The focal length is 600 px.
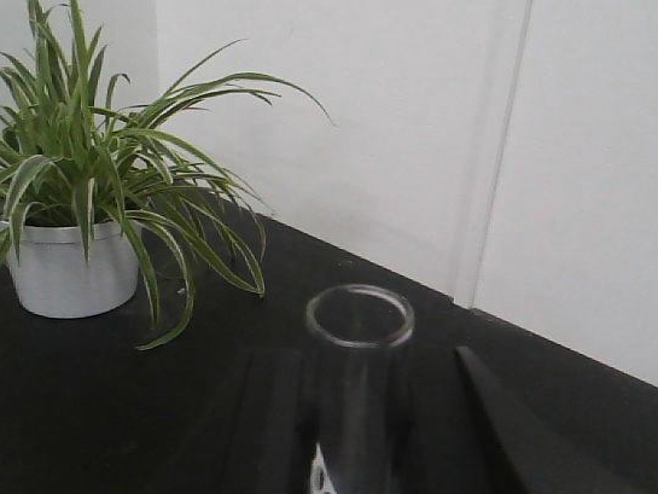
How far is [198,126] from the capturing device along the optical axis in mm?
1150

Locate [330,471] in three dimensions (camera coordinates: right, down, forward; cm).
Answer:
(0.0, 4.0, 10.7)

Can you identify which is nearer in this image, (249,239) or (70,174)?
(70,174)

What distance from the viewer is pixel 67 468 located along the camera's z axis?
53.5cm

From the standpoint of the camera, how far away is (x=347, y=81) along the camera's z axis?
2.924ft

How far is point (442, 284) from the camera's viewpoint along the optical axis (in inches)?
34.66

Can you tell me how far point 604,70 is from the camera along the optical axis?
0.658 metres

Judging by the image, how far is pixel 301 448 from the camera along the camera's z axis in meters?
0.087

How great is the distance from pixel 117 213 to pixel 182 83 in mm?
542

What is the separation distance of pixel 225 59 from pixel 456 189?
50.0cm

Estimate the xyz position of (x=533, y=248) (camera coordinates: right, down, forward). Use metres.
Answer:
(0.266, 0.001, 0.770)

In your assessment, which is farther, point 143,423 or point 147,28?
point 147,28

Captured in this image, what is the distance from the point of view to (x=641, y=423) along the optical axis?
647mm

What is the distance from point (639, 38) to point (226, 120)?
2.297ft

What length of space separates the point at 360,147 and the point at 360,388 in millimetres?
830

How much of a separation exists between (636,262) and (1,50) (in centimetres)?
98.4

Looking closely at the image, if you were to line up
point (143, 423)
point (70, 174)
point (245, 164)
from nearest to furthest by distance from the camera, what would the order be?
point (143, 423) < point (70, 174) < point (245, 164)

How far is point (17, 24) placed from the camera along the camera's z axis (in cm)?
97.2

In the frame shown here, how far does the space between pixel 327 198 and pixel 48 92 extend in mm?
441

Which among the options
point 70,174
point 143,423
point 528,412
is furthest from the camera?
point 70,174

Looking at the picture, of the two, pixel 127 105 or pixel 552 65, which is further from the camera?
pixel 127 105

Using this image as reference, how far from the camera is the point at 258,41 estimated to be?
98.8 cm

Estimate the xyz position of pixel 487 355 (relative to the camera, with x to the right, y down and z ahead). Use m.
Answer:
(0.198, 0.136, 0.743)
